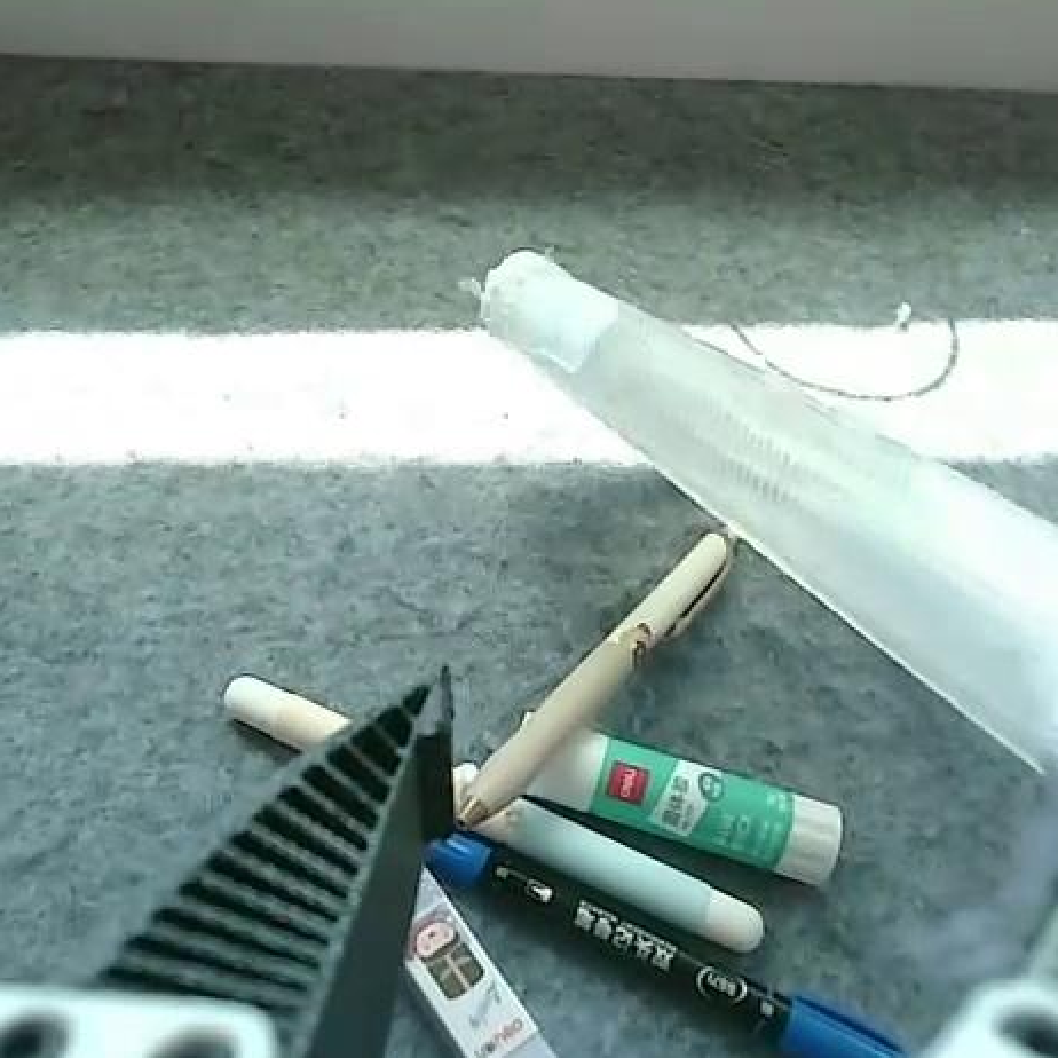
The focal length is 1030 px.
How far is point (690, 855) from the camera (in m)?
0.254
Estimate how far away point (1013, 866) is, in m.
0.265
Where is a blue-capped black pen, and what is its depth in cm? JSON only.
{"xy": [811, 1031], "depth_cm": 22.1}
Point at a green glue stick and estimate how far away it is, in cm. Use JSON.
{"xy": [766, 825], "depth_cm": 24.5}
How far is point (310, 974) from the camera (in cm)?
7.9
